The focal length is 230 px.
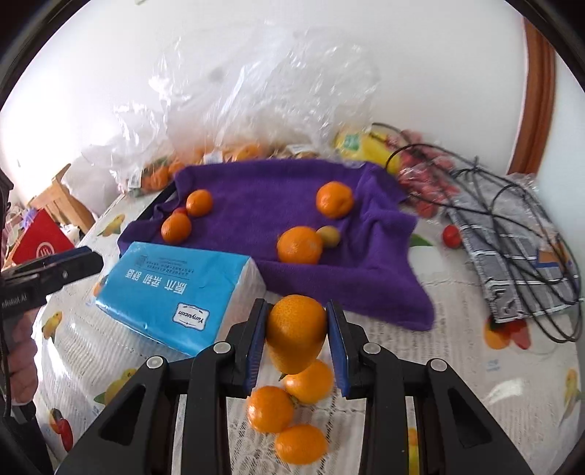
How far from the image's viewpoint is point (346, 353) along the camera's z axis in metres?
0.074

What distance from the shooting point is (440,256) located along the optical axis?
21.4 centimetres

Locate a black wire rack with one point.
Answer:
(512, 219)

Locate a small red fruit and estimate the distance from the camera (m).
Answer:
(452, 236), 0.216 m

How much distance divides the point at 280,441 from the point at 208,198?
0.296 m

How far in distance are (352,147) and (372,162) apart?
0.045m

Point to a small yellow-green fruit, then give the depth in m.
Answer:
(330, 236), 0.227 m

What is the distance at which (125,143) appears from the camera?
11.25 inches

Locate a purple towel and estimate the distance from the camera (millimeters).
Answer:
[366, 270], 172 millimeters

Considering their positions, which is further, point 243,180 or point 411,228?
point 243,180

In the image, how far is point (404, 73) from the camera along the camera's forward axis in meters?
0.283

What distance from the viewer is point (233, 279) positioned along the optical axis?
15.6 cm

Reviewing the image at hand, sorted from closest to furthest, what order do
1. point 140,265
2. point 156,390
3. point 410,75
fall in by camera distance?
point 156,390 → point 140,265 → point 410,75

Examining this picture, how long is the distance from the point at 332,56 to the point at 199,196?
25.4cm

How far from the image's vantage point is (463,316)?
0.536ft

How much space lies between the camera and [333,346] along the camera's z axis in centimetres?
9.0

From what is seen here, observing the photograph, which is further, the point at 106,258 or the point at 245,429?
the point at 106,258

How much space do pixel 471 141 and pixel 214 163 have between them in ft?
1.706

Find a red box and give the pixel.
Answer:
(40, 245)

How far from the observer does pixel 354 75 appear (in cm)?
20.6

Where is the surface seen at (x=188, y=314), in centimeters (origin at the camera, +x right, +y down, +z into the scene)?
(-7.4, 4.5, 13.7)

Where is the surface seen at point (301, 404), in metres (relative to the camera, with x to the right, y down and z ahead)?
(0.004, 0.116, 0.140)
